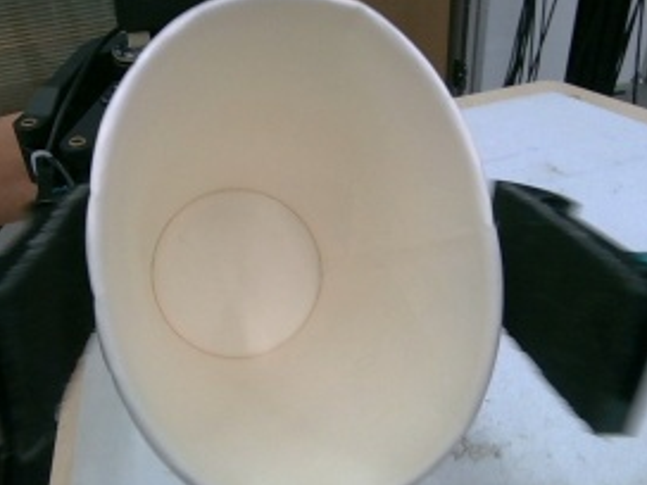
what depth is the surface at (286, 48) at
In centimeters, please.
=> 10.7 centimeters
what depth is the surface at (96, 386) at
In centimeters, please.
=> 27.1 centimeters
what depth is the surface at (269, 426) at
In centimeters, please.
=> 11.1 centimeters
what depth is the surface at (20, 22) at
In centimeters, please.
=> 146.8 centimeters
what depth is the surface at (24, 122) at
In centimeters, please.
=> 14.4 centimeters
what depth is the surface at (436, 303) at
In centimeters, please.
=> 11.6 centimeters
